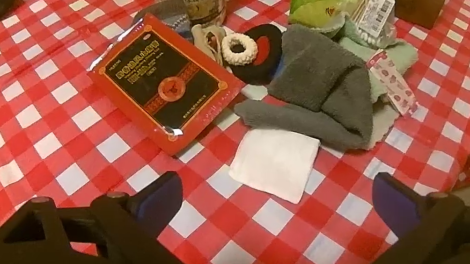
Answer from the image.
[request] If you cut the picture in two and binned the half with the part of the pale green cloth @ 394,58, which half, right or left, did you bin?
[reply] right
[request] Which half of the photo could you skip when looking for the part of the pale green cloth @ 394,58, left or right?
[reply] left
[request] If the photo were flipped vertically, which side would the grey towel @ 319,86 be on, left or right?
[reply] right
